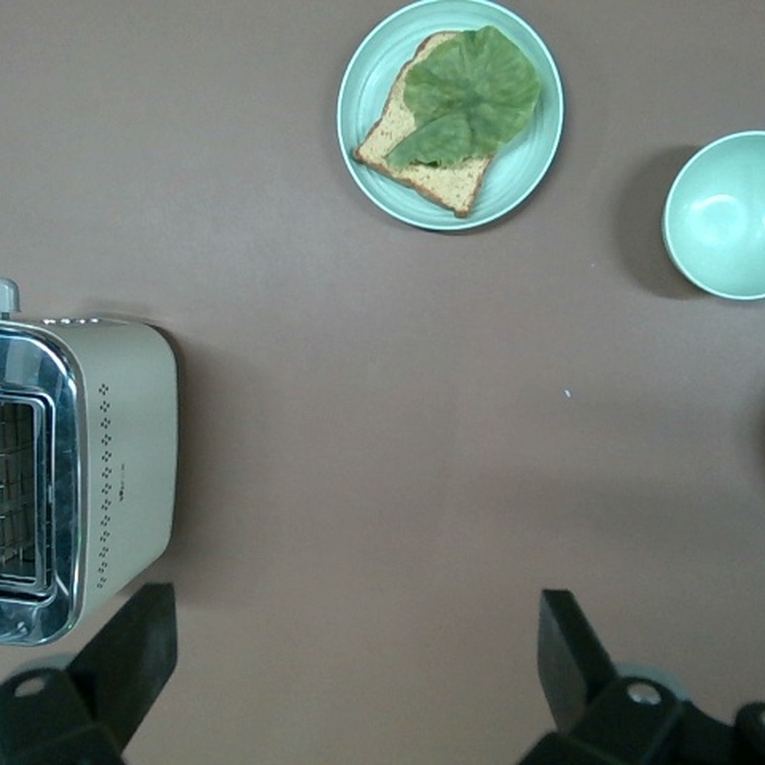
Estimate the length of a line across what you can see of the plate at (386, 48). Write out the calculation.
Real size: about 19.8 cm
Edges: (337, 115), (561, 115)
Size in the image = 561 - 337 = 224 px
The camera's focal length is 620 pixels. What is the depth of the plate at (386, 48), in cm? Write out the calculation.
Depth = focal length * real size / size in the image = 620 * 19.8 / 224 = 54.8 cm
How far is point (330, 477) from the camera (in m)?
0.613
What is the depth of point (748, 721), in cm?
9.7
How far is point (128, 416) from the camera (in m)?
0.509
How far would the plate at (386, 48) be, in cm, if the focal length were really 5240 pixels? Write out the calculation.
Depth = focal length * real size / size in the image = 5240 * 19.8 / 224 = 463.2 cm
